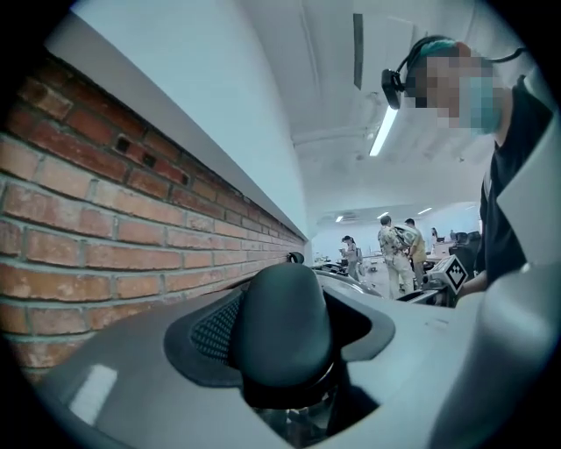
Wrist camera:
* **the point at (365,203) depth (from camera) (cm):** 281
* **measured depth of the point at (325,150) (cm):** 237
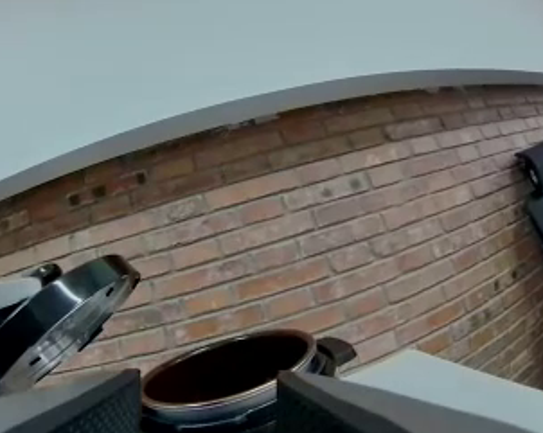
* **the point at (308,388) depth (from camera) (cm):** 9
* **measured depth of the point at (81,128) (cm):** 50
